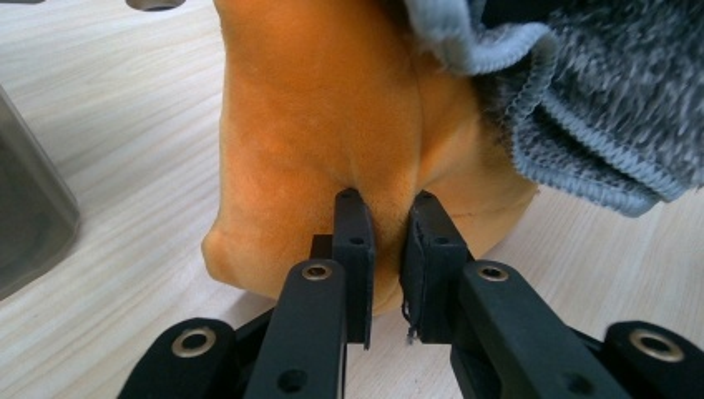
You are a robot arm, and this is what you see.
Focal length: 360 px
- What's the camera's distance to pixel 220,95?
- Depth: 243 mm.
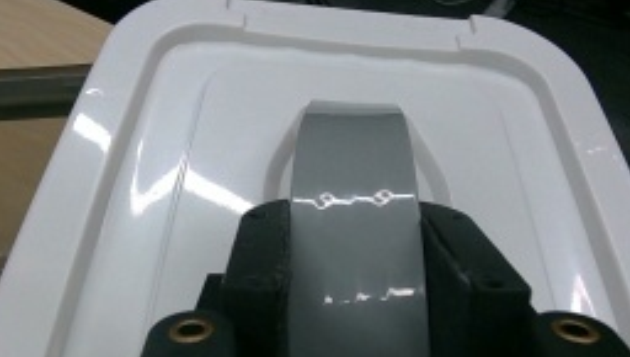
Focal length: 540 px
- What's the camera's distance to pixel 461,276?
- Depth: 77 mm.
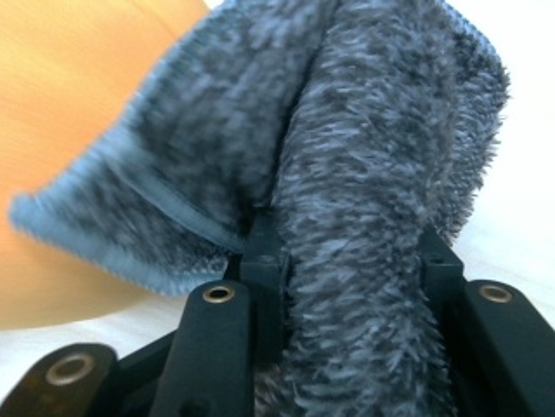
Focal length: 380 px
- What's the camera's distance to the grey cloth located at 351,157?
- Depth: 76 mm.
